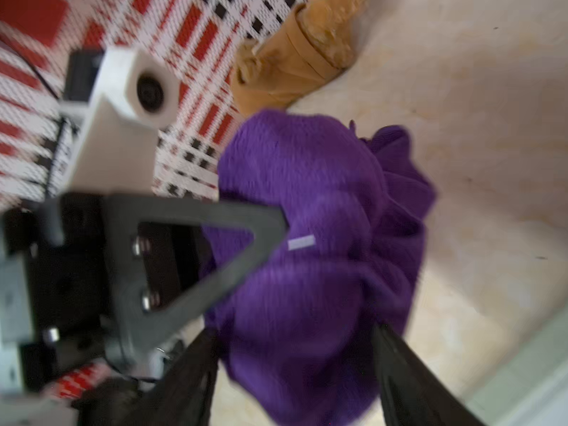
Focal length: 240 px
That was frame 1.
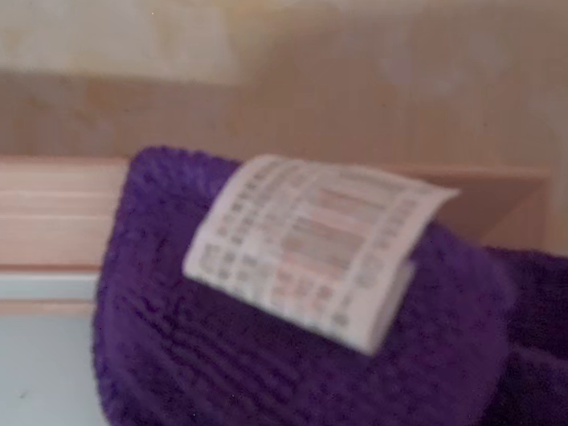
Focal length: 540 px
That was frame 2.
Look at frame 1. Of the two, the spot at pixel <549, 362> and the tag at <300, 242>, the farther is the spot at pixel <549, 362>.
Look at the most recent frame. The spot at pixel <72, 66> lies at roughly 10cm from the camera.
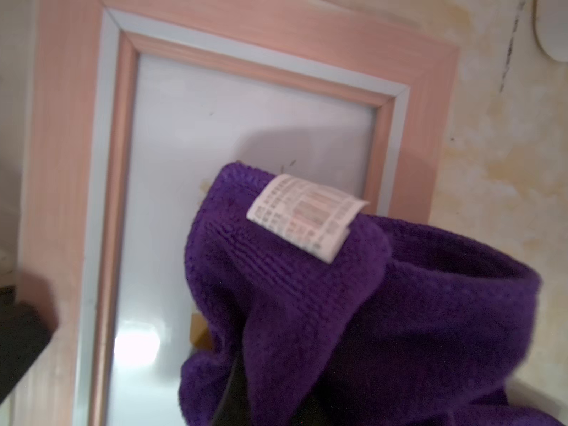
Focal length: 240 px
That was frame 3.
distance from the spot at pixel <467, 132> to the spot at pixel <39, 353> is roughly 20cm
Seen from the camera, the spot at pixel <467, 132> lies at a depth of 13cm.
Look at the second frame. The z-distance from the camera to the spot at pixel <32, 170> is 9cm.
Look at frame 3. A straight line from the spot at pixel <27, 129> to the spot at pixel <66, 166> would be 2cm long.
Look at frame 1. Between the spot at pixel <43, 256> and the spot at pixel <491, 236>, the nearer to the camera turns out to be the spot at pixel <43, 256>.
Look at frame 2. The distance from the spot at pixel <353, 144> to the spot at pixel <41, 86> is 6cm.
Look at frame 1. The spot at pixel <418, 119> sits 27cm from the camera.
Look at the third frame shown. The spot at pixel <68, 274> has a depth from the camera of 8cm.
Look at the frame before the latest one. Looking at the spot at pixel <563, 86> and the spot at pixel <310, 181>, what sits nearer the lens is the spot at pixel <310, 181>.
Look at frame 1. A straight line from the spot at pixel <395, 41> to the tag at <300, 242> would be 36cm long.
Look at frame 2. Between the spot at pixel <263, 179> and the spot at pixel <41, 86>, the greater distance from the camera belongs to the spot at pixel <41, 86>.
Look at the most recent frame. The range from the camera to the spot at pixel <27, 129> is 8cm.
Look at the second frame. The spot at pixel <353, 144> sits 11cm from the camera.
